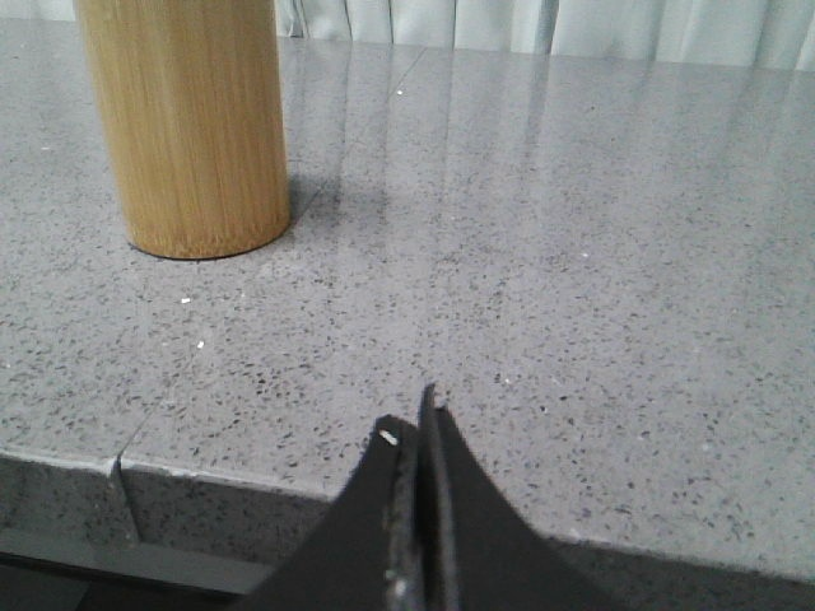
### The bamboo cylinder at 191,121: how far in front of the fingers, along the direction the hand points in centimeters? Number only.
17.0

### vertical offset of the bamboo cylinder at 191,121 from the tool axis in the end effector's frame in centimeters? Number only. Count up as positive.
+4.5

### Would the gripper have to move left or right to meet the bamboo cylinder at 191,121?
left

